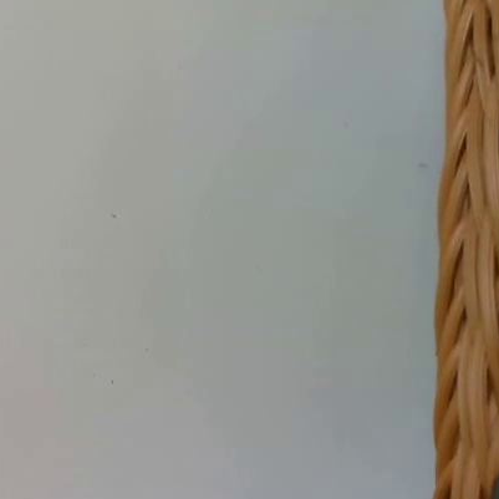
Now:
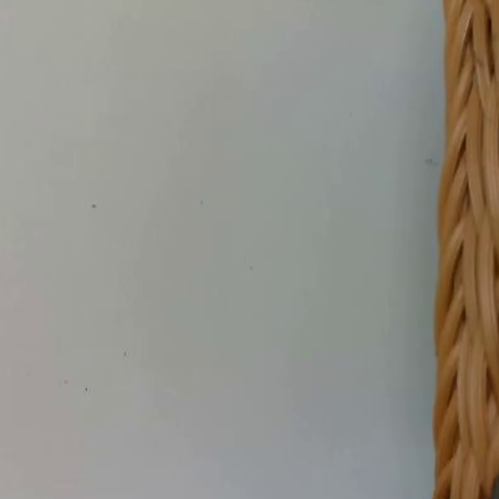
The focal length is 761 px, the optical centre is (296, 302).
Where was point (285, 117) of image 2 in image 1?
[257, 121]
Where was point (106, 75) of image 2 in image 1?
[88, 88]
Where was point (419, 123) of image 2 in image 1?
[384, 123]
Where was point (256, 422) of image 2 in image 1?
[240, 402]
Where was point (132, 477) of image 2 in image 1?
[125, 453]
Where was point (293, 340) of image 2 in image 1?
[271, 326]
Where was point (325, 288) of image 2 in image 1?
[300, 277]
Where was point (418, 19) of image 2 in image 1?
[379, 27]
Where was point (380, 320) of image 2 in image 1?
[353, 306]
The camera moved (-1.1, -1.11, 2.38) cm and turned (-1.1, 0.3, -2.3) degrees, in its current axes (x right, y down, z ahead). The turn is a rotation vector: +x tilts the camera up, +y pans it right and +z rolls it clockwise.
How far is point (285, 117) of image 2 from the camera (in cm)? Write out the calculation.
Match in image 1: (257, 121)
Lens distortion: small
Without the rotation = (257, 121) rotated by (1.1, -0.3, 2.3) degrees = (260, 104)
Disparity in x = 260 - 285 = -25 px
Pixels from centre = 260 - 296 = -36 px
Depth = (focal length * move right - pixels from centre * move ahead) / disparity = (761 * (-1.1) - (-36) * 2.38) / (-25) = (-837.1 - (-85.68)) / (-25) = -751.42 / (-25) = 30.1 cm
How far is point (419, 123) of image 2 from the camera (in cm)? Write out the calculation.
Match in image 1: (384, 123)
Lens distortion: small
Without the rotation = (384, 123) rotated by (1.1, -0.3, 2.3) degrees = (388, 111)
Disparity in x = 388 - 419 = -31 px
Pixels from centre = 388 - 296 = 92 px
Depth = (focal length * move right - pixels from centre * move ahead) / disparity = (761 * (-1.1) - 92 * 2.38) / (-31) = (-837.1 - 218.96) / (-31) = -1056.06 / (-31) = 34.1 cm
